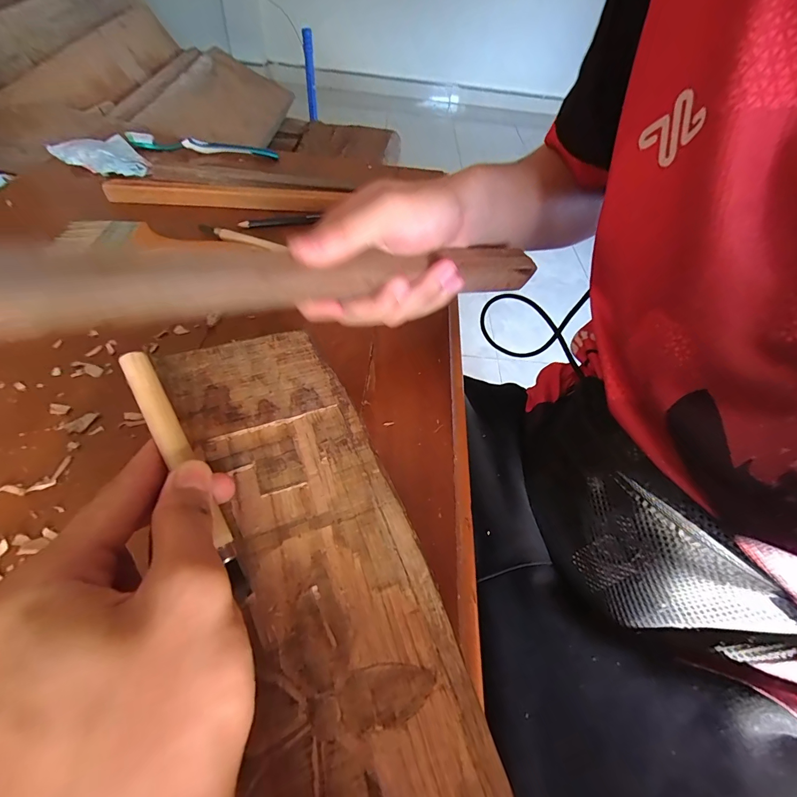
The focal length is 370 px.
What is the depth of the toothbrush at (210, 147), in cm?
50.2
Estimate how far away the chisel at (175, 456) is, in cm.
16.6
